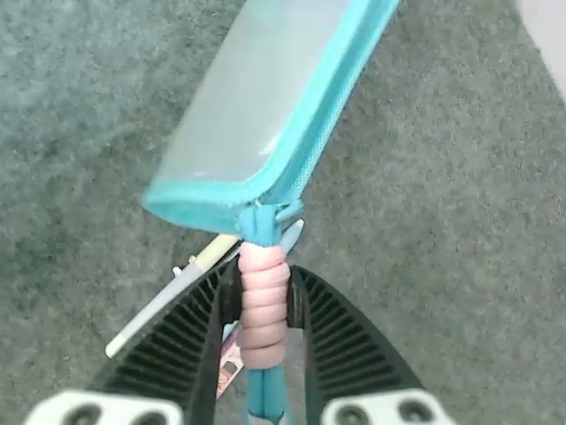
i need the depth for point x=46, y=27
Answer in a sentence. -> Point x=46, y=27 sits 9.9 inches from the camera.
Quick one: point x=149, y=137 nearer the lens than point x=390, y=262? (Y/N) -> Y
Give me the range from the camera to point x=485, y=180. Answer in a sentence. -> From the look of it, point x=485, y=180 is 13.3 inches from the camera.
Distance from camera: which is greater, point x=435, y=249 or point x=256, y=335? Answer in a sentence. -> Between point x=435, y=249 and point x=256, y=335, the greater distance from the camera belongs to point x=435, y=249.
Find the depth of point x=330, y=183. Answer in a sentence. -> Relative to the camera, point x=330, y=183 sits at a depth of 11.9 inches.
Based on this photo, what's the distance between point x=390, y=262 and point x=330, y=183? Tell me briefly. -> Straight-line distance, point x=390, y=262 to point x=330, y=183: 3.1 inches.
